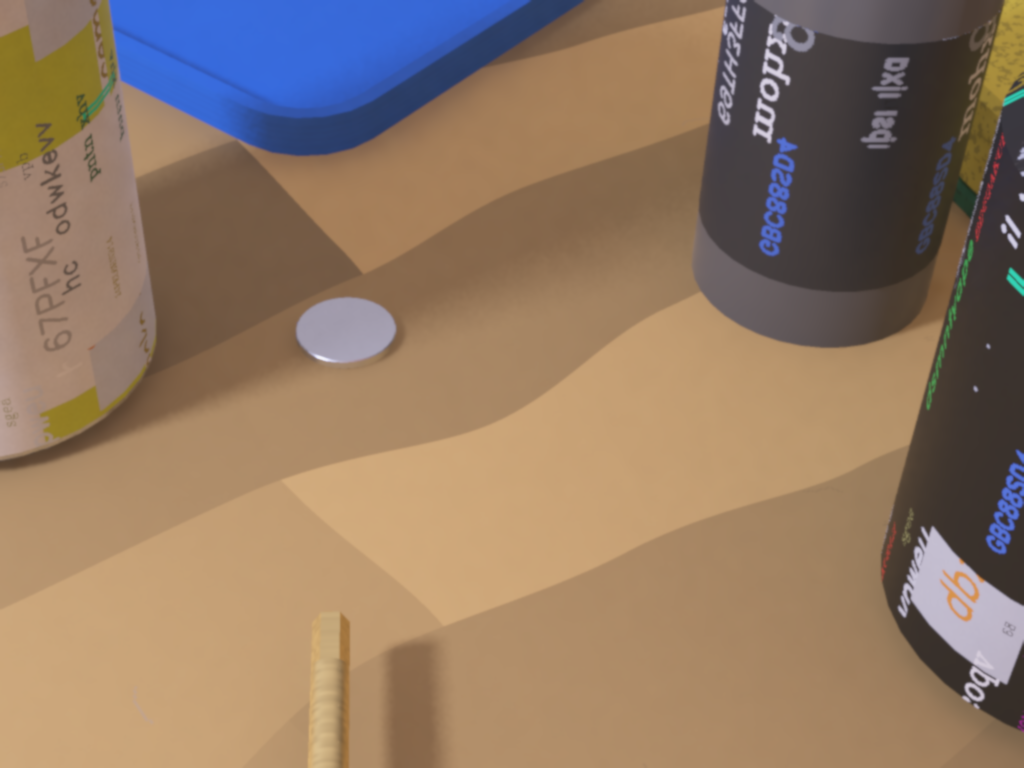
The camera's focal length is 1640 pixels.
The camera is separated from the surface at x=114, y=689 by 27.0 centimetres.
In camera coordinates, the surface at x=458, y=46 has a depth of 40.4 centimetres.
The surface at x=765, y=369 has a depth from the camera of 33.4 centimetres.
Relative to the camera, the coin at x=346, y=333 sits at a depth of 33.5 centimetres.
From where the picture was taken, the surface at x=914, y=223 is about 32.3 centimetres away.
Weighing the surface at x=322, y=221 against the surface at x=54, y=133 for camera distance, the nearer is the surface at x=54, y=133.
